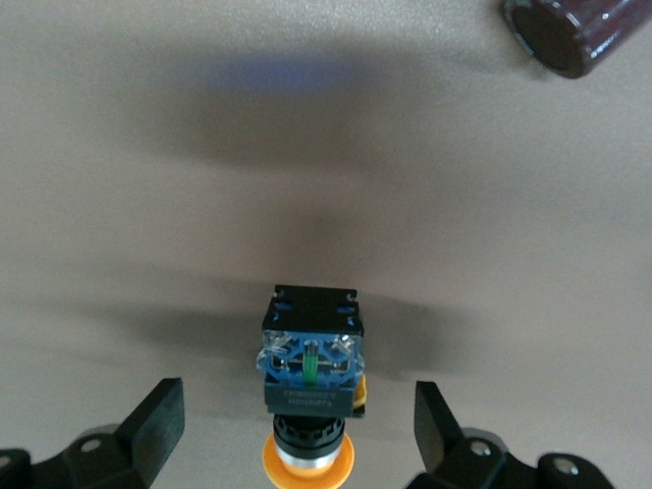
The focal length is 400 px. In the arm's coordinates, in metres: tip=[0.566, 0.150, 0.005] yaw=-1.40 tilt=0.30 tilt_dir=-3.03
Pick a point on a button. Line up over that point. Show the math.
Button: pixel (308, 391)
Spot straight below the gripper: (302, 389)
Gap right in the picture ≈ 0.004 m
Gap up in the picture ≈ 0.017 m
Picture right, in the arm's axes = (cos(yaw), sin(yaw)) = (cos(-1.40), sin(-1.40)) = (0.170, -0.985)
Picture up, in the arm's axes = (-sin(yaw), cos(yaw)) = (0.985, 0.170)
Move = gap right · picture right + gap up · picture up = 0.004 · (0.170, -0.985) + 0.017 · (0.985, 0.170) = (0.017, -0.001) m
Goal = tip + move = (0.566, 0.150) + (0.017, -0.001) = (0.583, 0.149) m
Length of the move = √(0.017² + (-0.001)²) = 0.017 m
Lined up before the move (within 0.02 m)? 0.017 < 0.02, so yes
